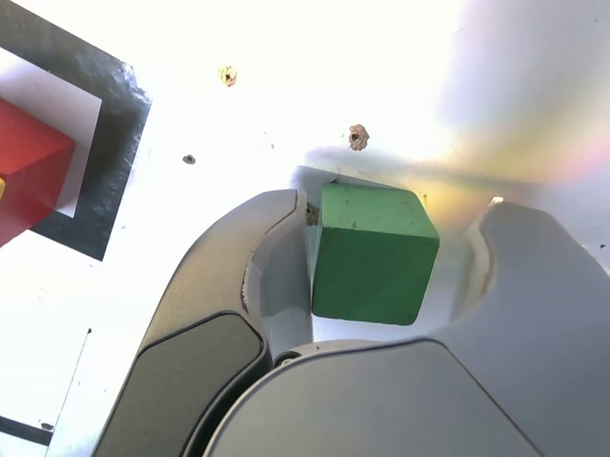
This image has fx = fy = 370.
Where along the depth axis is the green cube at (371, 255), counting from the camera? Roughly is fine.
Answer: Approx. 117 mm
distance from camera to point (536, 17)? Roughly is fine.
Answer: Approx. 123 mm
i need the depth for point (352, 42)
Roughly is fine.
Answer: Approx. 130 mm
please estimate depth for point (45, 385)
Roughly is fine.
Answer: Approx. 236 mm
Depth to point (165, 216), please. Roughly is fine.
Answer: Approx. 169 mm
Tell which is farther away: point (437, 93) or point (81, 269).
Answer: Point (81, 269)
